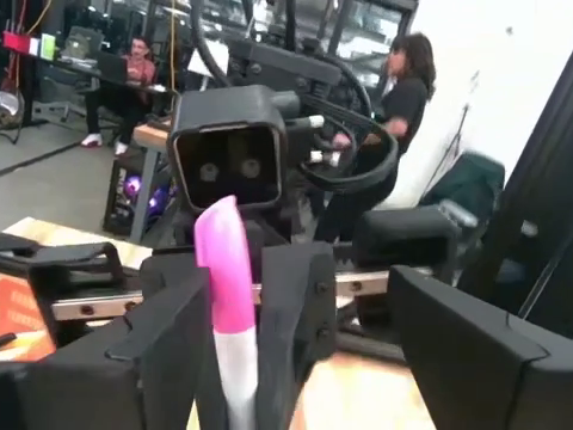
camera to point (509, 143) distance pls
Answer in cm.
382.0
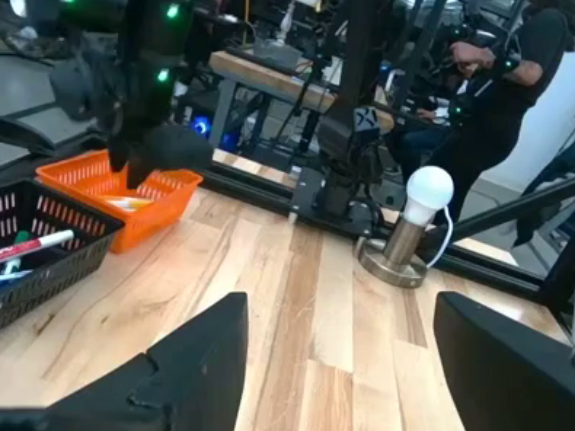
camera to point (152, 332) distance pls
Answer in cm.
39.9
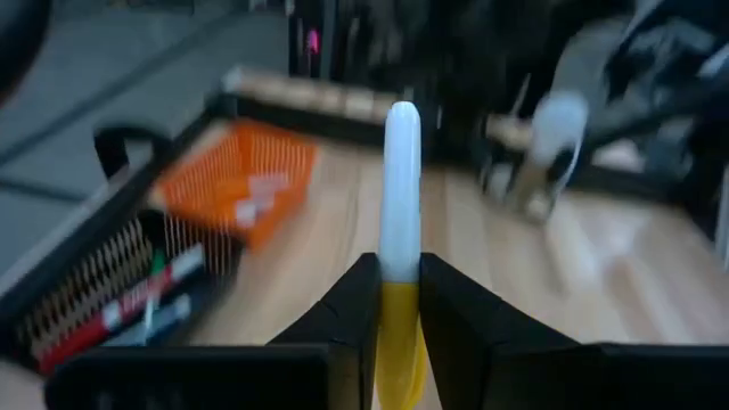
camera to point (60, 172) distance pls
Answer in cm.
166.7
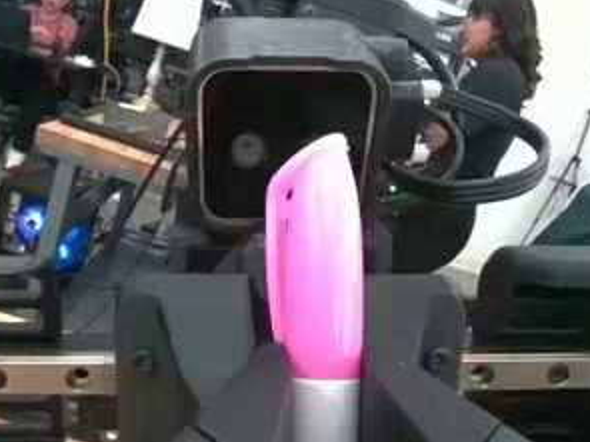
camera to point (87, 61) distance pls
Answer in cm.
362.8
